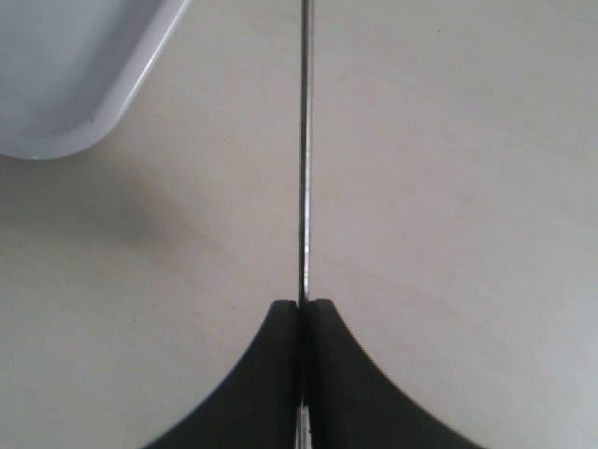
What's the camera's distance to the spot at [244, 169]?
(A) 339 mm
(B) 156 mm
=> B
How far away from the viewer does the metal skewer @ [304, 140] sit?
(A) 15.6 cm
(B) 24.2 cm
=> A
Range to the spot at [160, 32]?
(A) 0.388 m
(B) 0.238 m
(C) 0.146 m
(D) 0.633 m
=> C
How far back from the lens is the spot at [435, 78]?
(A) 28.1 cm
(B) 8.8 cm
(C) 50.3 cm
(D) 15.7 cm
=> D
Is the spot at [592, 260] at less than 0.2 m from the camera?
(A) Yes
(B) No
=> A
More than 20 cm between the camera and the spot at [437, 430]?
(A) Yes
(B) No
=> B
